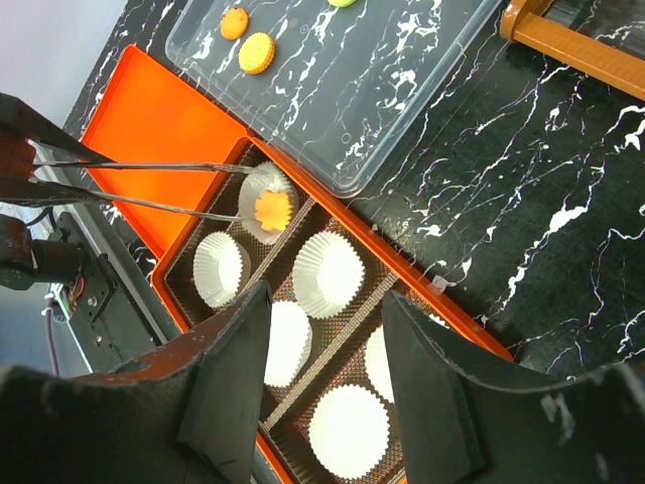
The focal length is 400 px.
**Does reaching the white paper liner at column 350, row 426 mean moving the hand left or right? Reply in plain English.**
I'm going with right.

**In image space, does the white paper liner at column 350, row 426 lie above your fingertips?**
No.

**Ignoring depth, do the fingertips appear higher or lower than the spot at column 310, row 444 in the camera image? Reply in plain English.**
The fingertips are higher in the camera image.

